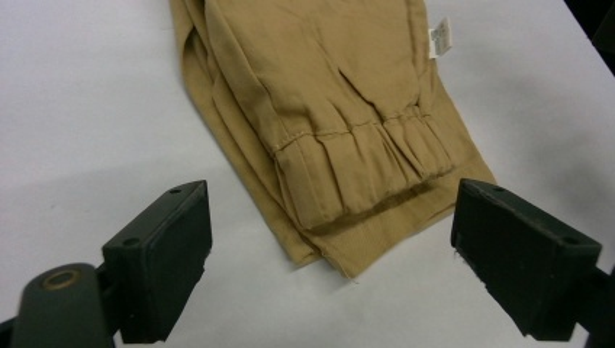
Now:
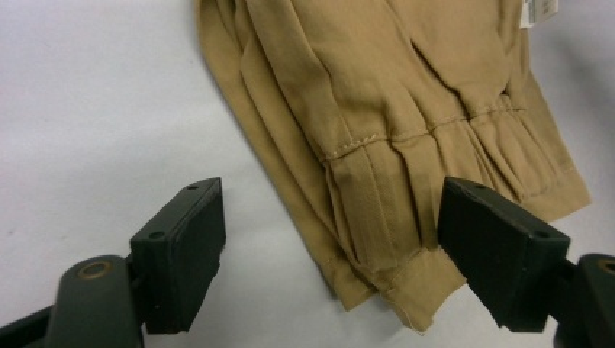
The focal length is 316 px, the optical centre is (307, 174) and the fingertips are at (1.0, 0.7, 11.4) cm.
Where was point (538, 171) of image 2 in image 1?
[436, 157]
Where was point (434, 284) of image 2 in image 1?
[367, 247]
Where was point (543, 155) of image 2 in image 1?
[441, 146]
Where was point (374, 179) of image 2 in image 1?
[304, 160]
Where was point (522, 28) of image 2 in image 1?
[431, 58]
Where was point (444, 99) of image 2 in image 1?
[362, 108]
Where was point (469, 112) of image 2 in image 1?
[382, 117]
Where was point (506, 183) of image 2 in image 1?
[411, 165]
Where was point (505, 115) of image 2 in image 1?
[413, 119]
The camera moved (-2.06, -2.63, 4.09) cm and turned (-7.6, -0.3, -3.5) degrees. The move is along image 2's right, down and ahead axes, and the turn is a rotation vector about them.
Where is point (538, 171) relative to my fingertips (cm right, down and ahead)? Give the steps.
Same point in image 1: (436, 157)
Lens distortion: small
With the camera's turn undone = (436, 157) rotated by (7.6, 0.3, 3.5) degrees = (442, 123)
Parallax in x = 442 - 538 = -96 px
Pixels from centre = 442 - 307 = 135 px
Depth = (focal length * move right - pixels from centre * move ahead) / parallax = (316 * (-2.06) - 135 * 4.09) / (-96) = (-650.96 - 552.15) / (-96) = -1203.11 / (-96) = 12.5 cm
Right of the camera ~ 9.3 cm
Down from the camera ~ -0.1 cm
Offset = (right, down, depth) - fingertips = (9.3, -0.1, 12.5) - (1.0, 0.7, 11.4) = (8.3, -0.8, 1.1) cm
Between the fingers? no
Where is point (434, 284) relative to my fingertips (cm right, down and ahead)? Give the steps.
Same point in image 1: (367, 247)
Lens distortion: small
With the camera's turn undone = (367, 247) rotated by (7.6, 0.3, 3.5) degrees = (364, 207)
Parallax in y = 207 - 284 = -77 px
Pixels from centre = 207 - 174 = 33 px
Depth = (focal length * move down - pixels from centre * move ahead) / parallax = (316 * (-2.63) - 33 * 4.09) / (-77) = (-831.08 - 134.97) / (-77) = -966.05 / (-77) = 12.5 cm
Right of the camera = (x - centre x) * depth / focal length = (434 - 307) * 12.5 / 316 = 5.0 cm
Down from the camera = (y - centre y) * depth / focal length = (284 - 174) * 12.5 / 316 = 4.4 cm
Offset = (right, down, depth) - fingertips = (5.0, 4.4, 12.5) - (1.0, 0.7, 11.4) = (4.0, 3.7, 1.1) cm
Between the fingers? no
